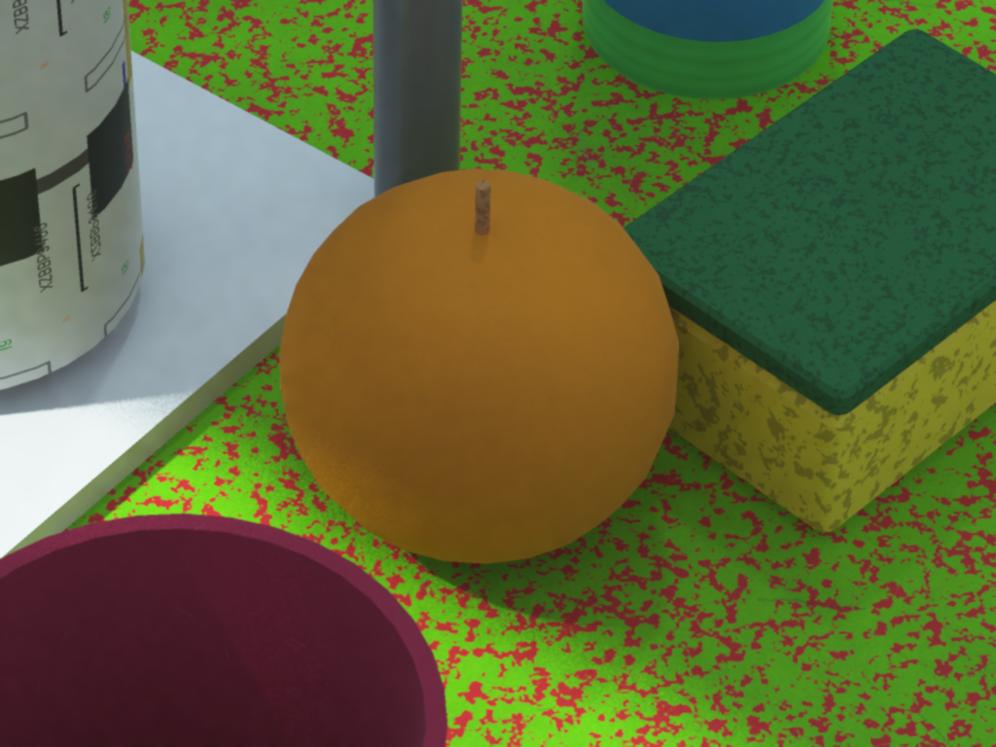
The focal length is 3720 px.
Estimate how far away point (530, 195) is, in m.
0.630
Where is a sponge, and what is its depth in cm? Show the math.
Position in the image: (839, 282)
Edge pixels: (753, 137), (958, 432)
Size in the image = sqrt((958 - 753)^2 + (432 - 137)^2) = 359 px
Physical size ≈ 6.5 cm
Distance = focal length * physical size / size in the image = 3720 * 6.5 / 359 = 67.4 cm
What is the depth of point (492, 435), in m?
0.611
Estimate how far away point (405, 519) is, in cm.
62.4
